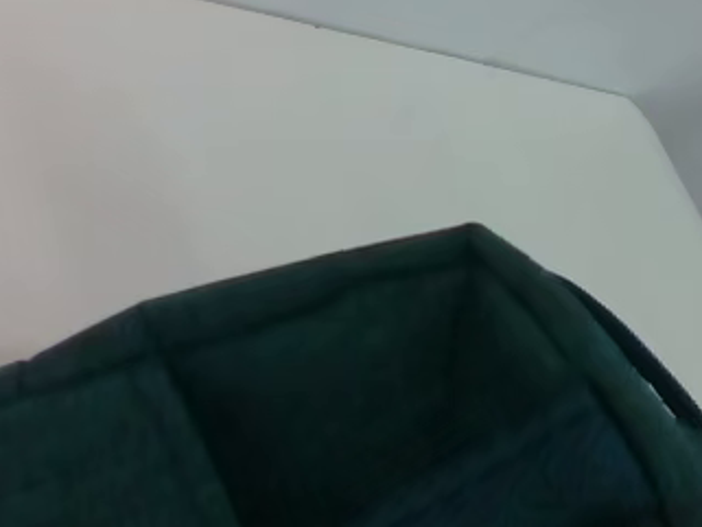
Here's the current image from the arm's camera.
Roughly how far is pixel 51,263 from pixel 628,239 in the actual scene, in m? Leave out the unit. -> 0.442
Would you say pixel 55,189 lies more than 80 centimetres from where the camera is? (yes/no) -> no
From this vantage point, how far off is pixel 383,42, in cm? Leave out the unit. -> 67.2
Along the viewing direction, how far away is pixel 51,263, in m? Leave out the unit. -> 0.433
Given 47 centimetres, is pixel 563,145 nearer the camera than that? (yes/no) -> no
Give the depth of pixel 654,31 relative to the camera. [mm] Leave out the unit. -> 799
